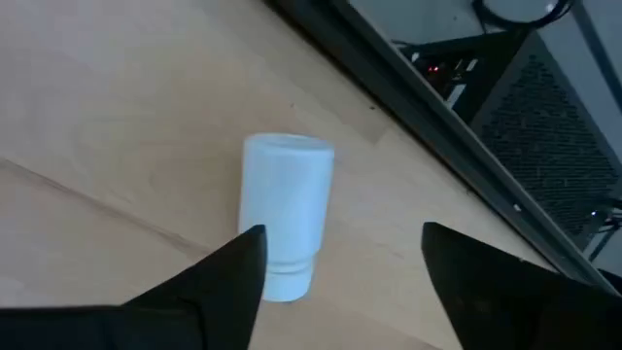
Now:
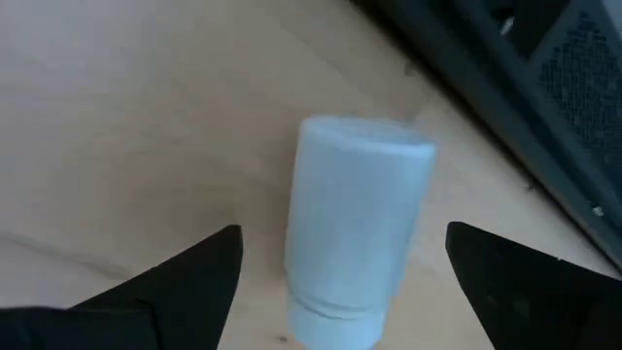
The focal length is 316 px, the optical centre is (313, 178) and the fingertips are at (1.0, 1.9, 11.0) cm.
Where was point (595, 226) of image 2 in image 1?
[514, 218]
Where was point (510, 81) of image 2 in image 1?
[439, 117]
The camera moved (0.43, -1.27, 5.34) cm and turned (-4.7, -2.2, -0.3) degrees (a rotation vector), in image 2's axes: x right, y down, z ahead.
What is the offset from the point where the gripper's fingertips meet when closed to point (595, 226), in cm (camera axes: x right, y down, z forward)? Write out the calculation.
Same point in image 1: (514, 218)
Lens distortion: small
Corrected for the turn = (514, 218) rotated by (4.7, 2.2, 0.3) degrees = (530, 194)
Shift in x = 530 - 595 = -65 px
Pixels from centre = 530 - 313 = 217 px
Depth = (focal length * move right - pixels from centre * move ahead) / shift = (316 * 0.43 - 217 * 5.34) / (-65) = (135.88 - 1158.78) / (-65) = -1022.9 / (-65) = 15.7 cm
Right of the camera: about 14.2 cm
Down from the camera: about 2.4 cm
Offset = (right, down, depth) - fingertips = (14.2, 2.4, 15.7) - (1.0, 1.9, 11.0) = (13.2, 0.5, 4.7) cm
Between the fingers? no
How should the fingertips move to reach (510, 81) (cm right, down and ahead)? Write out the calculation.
Same point in image 1: (439, 117)
Lens distortion: small
Corrected for the turn = (439, 117) rotated by (4.7, 2.2, 0.3) degrees = (456, 89)
Shift in x = 456 - 510 = -54 px
Pixels from centre = 456 - 313 = 143 px
Depth = (focal length * move right - pixels from centre * move ahead) / shift = (316 * 0.43 - 143 * 5.34) / (-54) = (135.88 - 763.62) / (-54) = -627.74 / (-54) = 11.6 cm
Right of the camera = (x - centre x) * depth / focal length = (510 - 313) * 11.6 / 316 = 7.2 cm
Down from the camera = (y - centre y) * depth / focal length = (81 - 178) * 11.6 / 316 = -3.6 cm
Offset = (right, down, depth) - fingertips = (7.2, -3.6, 11.6) - (1.0, 1.9, 11.0) = (6.2, -5.5, 0.6) cm
Between the fingers? no
